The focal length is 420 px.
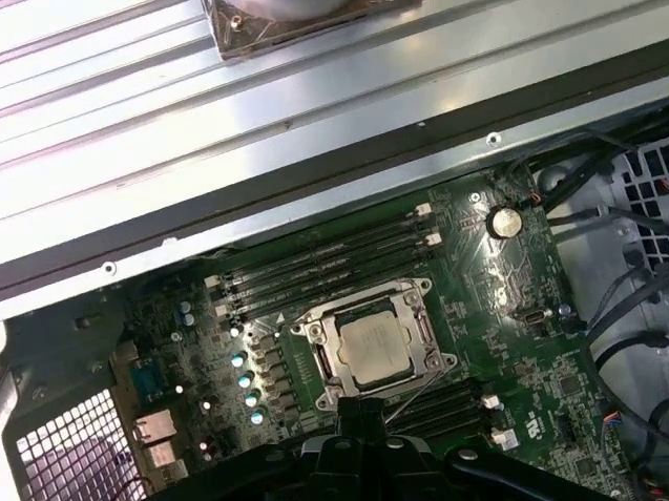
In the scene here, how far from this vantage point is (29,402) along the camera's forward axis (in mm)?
176

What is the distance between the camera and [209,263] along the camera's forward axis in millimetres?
288

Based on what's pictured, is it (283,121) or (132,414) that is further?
(283,121)

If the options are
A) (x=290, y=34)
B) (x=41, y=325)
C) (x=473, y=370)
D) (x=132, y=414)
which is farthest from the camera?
(x=290, y=34)

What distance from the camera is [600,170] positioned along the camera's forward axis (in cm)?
30.6

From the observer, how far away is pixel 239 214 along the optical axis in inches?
5.57

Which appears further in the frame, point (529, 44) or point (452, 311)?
point (529, 44)

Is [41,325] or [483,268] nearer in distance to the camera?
[41,325]

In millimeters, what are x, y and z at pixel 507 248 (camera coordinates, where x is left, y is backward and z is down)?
(-121, -291, -1)

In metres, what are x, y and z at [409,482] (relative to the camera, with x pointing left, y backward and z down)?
(-0.017, -0.092, 0.052)

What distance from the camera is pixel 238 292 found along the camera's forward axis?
0.942 ft

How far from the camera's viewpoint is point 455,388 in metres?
0.286

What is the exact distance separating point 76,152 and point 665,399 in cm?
46.0

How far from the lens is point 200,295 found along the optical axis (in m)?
0.290

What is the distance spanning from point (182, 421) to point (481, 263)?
9.10 inches

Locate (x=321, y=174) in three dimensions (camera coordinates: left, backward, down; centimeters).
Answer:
(0.4, -14.0, -2.5)

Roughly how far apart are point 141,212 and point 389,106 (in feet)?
0.672

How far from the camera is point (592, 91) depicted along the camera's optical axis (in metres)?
0.142

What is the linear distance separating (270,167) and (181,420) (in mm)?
190

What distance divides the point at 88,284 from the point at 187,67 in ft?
0.764

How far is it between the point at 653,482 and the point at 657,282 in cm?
16.3

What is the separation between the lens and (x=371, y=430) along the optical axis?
13.2 cm

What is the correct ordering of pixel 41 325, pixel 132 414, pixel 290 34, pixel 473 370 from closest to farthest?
pixel 41 325 → pixel 132 414 → pixel 473 370 → pixel 290 34
